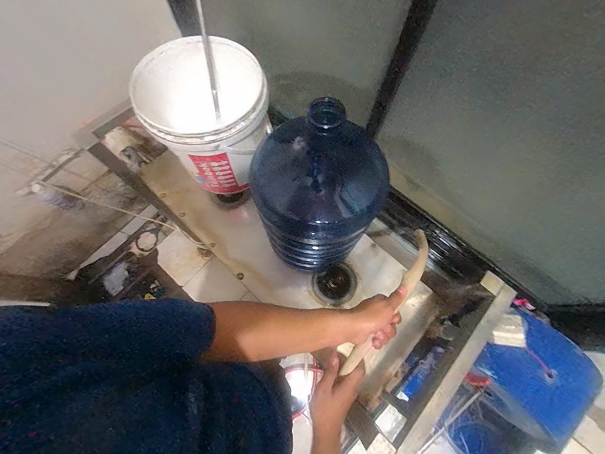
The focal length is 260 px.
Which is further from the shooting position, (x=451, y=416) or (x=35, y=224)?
(x=35, y=224)

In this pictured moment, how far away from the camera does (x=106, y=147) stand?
0.98m

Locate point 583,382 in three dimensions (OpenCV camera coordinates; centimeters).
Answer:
(58.3, 32.2, 53.0)

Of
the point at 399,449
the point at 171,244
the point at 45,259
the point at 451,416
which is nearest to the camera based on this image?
the point at 399,449

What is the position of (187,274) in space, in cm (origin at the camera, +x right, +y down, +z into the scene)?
(-62.5, 26.1, 139.3)

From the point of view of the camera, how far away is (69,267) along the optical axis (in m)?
1.25

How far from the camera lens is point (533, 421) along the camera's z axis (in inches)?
22.52

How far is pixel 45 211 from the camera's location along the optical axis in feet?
3.21

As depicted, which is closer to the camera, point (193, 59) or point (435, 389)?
point (435, 389)

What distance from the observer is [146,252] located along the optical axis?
1449 millimetres

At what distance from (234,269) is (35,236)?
2.995ft

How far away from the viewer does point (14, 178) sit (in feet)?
2.77

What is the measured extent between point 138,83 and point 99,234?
3.164ft

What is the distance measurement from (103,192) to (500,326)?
144.0 cm

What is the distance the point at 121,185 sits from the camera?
3.897ft

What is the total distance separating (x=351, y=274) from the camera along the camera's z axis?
742 mm

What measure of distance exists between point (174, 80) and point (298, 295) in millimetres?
646

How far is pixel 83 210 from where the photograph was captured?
1.08 m

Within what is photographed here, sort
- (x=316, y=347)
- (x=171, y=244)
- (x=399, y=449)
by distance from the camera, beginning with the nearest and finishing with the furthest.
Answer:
(x=316, y=347), (x=399, y=449), (x=171, y=244)

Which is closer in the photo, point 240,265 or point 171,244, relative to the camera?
point 240,265

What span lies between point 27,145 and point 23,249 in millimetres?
467

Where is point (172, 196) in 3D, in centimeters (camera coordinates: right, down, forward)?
(-41.5, -9.6, 82.1)

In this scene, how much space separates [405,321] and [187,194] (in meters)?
0.79
